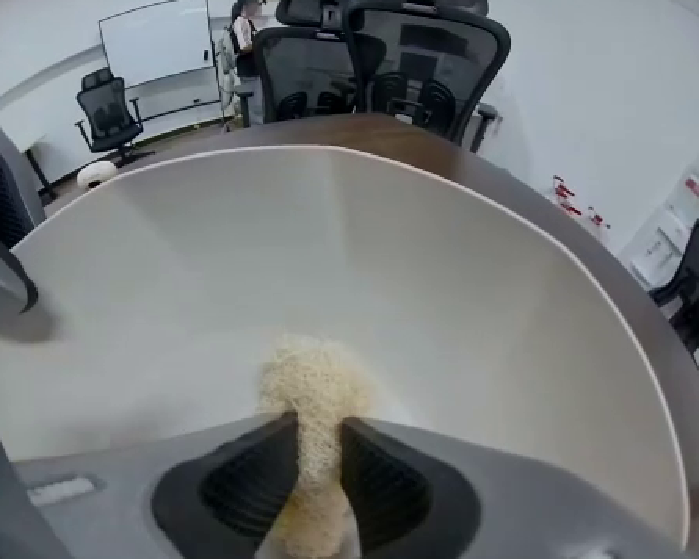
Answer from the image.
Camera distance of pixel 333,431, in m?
0.100

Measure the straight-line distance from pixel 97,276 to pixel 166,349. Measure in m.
0.060

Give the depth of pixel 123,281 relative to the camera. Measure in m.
0.100

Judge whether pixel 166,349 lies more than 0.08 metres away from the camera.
Yes

